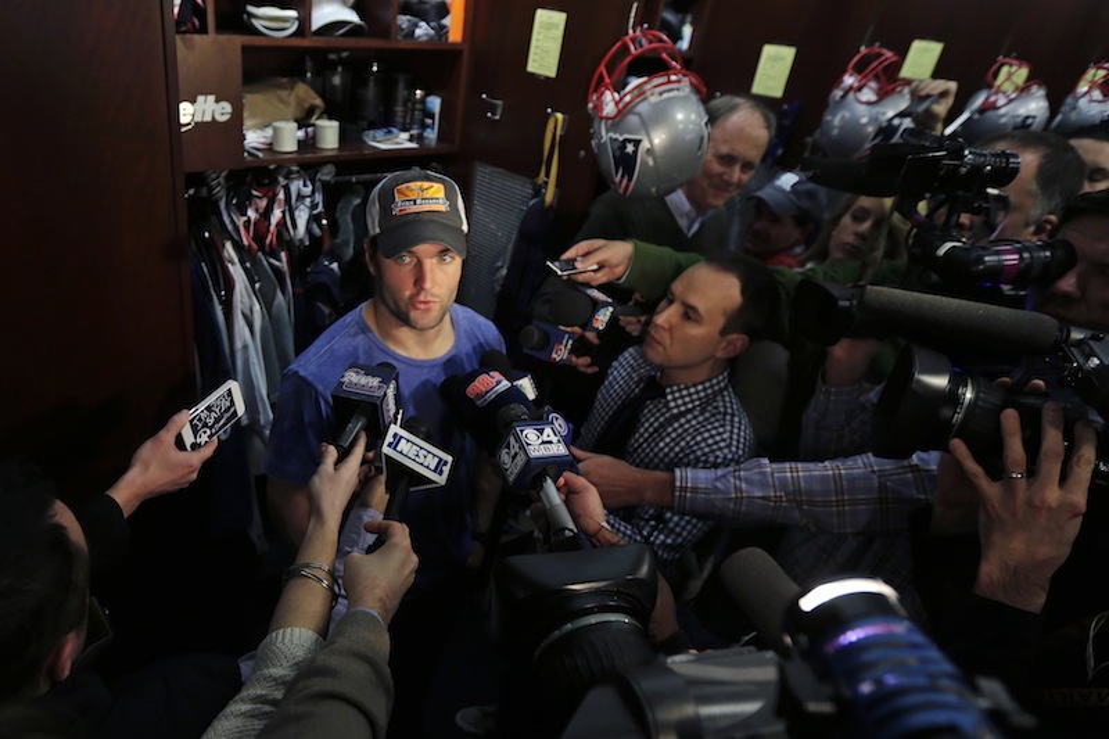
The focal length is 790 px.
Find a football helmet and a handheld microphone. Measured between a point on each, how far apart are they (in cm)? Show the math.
Football helmet: pixel (648, 117), depth ≈ 132.1 cm
Handheld microphone: pixel (517, 444), depth ≈ 82.7 cm
Offset across the image ≈ 54.0 cm
Depth offset = 132.1 − 82.7 = 49.4 cm
Distance = √(offset across the image² + depth offset²) = √(54.0² + 49.4²) = 73.2 cm
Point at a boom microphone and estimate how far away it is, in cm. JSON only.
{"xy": [918, 318], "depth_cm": 82.2}
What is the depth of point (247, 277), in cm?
159.6
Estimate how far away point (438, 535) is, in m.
1.12
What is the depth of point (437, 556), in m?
1.12
